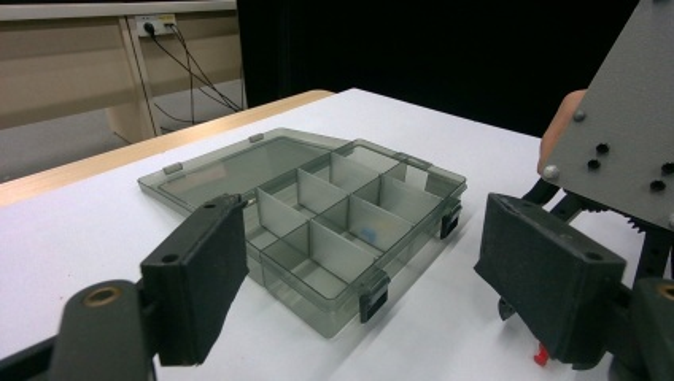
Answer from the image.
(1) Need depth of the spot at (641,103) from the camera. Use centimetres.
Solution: ~12.8 centimetres
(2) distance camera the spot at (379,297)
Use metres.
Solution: ~0.230 metres
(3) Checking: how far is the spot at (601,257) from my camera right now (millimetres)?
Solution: ~68 millimetres
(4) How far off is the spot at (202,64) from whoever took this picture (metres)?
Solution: ~1.652 metres
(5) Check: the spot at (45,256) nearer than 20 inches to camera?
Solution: Yes
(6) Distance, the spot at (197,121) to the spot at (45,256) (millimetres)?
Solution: ~2024 millimetres
